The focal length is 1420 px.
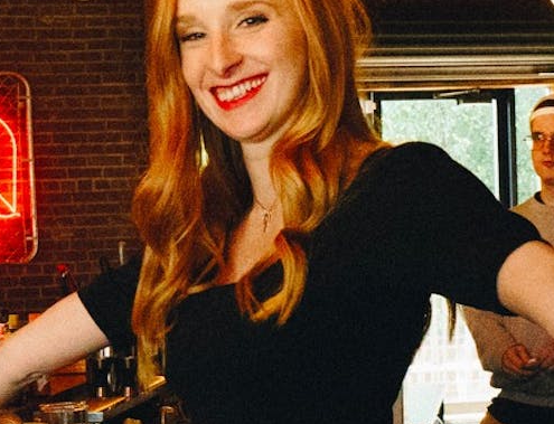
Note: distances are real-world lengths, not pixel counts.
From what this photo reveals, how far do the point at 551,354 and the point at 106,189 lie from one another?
5.79m

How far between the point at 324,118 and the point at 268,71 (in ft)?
0.28

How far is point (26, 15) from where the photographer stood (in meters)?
9.36

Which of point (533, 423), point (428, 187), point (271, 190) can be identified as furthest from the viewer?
point (533, 423)

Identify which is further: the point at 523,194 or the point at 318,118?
the point at 523,194

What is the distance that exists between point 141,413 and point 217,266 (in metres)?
2.98

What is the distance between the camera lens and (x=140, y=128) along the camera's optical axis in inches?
371

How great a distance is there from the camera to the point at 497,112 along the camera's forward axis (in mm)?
10749

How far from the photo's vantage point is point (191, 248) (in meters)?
1.70

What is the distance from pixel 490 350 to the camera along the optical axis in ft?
13.7

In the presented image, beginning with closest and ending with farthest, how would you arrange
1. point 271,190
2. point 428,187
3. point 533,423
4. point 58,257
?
point 428,187 → point 271,190 → point 533,423 → point 58,257

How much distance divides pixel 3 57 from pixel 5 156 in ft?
2.07

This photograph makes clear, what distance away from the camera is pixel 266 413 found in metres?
1.52

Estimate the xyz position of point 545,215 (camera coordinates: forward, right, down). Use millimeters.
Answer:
(4365, 828, 10)

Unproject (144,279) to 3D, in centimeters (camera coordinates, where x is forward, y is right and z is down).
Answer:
(172, -16, 8)

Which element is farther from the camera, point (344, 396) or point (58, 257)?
point (58, 257)

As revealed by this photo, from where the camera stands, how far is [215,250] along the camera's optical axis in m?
1.71

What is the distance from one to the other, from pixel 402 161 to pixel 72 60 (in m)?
8.08

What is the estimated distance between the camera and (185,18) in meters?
1.70

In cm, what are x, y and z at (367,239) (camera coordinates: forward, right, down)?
(147, 9, 3)

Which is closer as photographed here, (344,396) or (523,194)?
(344,396)

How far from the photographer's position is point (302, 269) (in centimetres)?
151

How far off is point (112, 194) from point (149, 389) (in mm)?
5103
